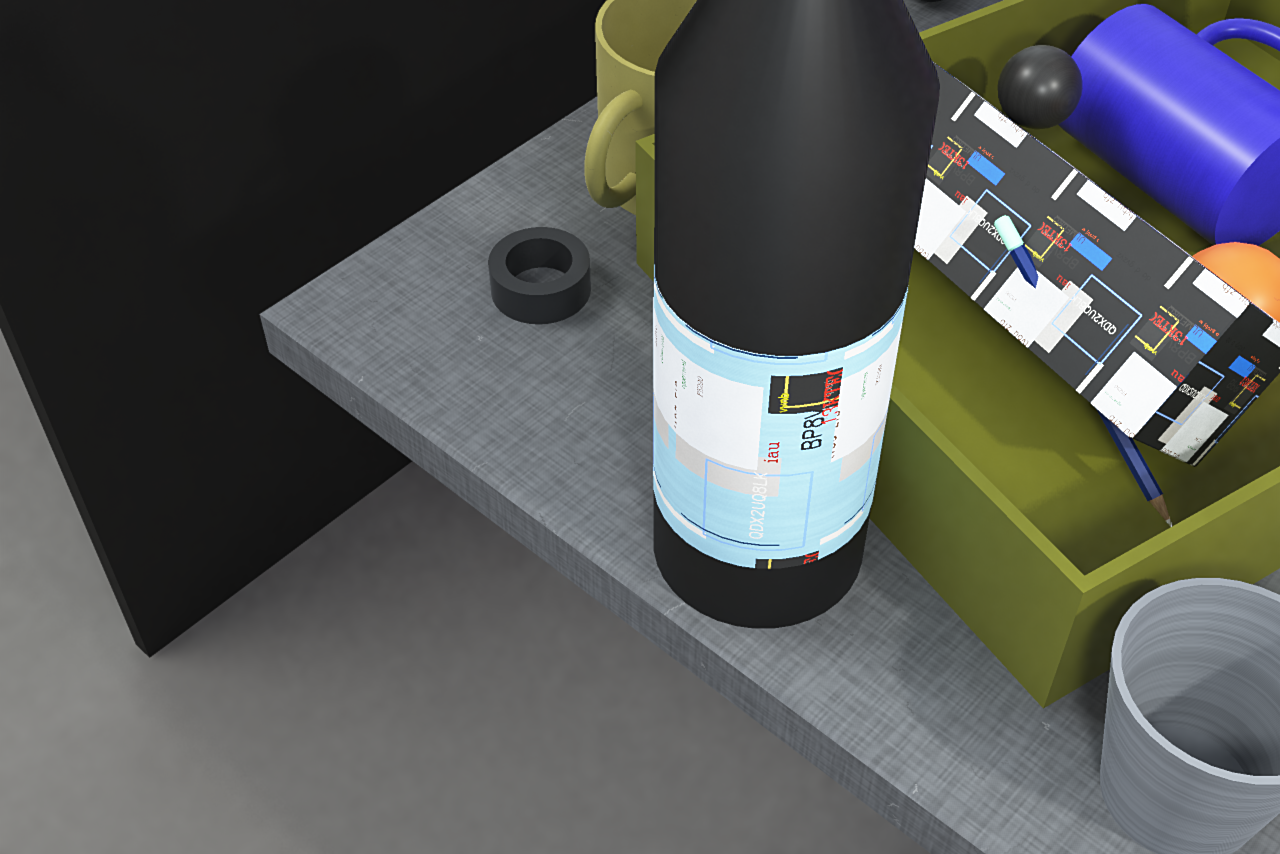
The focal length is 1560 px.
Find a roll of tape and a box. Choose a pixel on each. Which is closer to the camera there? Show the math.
Roll of tape: at (545, 295), depth ≈ 73.1 cm
Box: at (1091, 283), depth ≈ 64.3 cm
Compare the depths: 64.3 < 73.1
Closer to the camera: box
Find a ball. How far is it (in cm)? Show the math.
Position in the image: (1040, 87)
Edges: (998, 87), (1082, 87)
Apparent span = 1082 - 998 = 84 px
Actual span ≈ 3.9 cm
Depth = focal length * actual span / apparent span = 1560 * 3.9 / 84 = 72.4 cm
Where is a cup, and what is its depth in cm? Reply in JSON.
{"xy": [1204, 708], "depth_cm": 58.1}
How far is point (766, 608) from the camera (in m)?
0.616
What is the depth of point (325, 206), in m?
1.215
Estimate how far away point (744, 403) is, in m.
0.531
